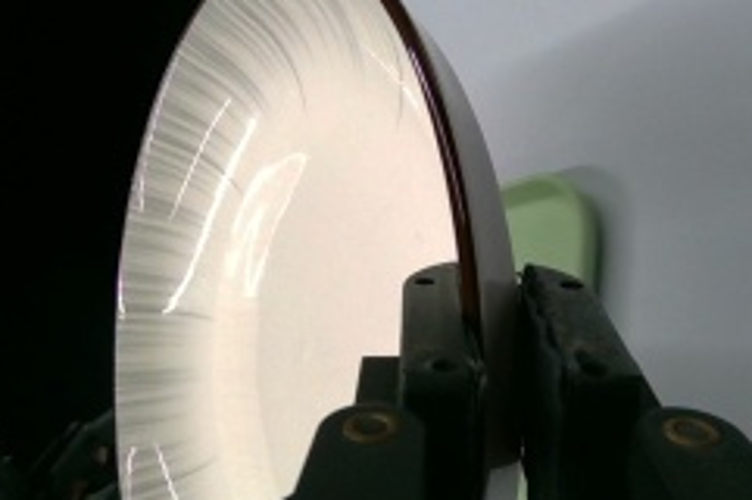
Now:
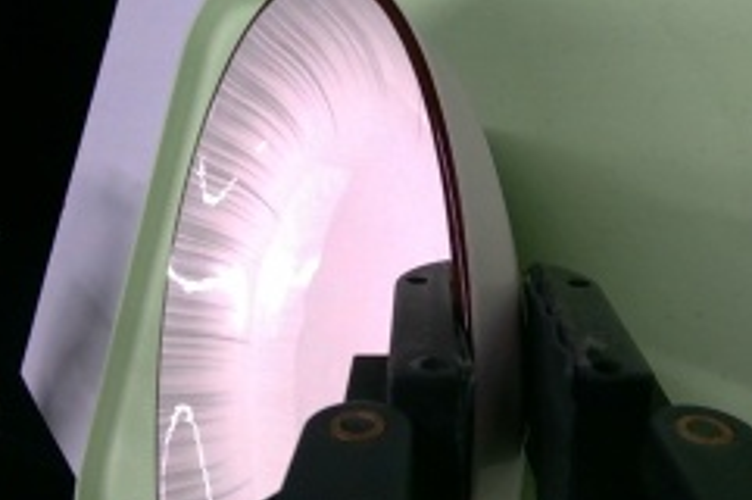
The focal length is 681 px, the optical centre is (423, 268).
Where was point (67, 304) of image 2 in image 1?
hidden
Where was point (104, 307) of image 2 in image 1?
hidden
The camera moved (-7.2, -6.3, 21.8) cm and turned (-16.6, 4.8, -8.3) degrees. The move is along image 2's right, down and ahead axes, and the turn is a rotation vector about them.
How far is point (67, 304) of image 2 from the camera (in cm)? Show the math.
Match in image 1: hidden, so can't triangulate
Estimated depth ~ 42.9 cm
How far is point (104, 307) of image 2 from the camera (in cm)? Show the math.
Match in image 1: hidden, so can't triangulate
Estimated depth ~ 37.7 cm
